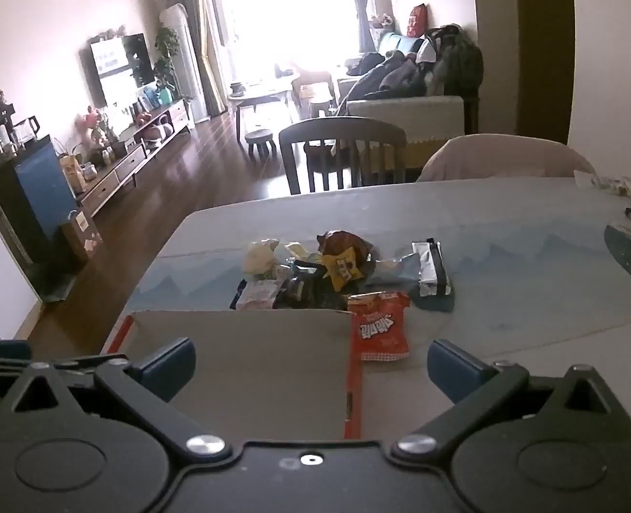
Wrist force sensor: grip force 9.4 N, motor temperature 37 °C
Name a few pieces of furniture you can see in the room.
dining table, chairs, sofa, TV stand, stool
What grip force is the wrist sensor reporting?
9.4 N
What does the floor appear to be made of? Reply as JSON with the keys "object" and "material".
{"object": "floor", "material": "wood"}
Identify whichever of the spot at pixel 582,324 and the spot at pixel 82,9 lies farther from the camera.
the spot at pixel 82,9
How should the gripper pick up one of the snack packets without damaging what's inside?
Pinch it gently by an edge
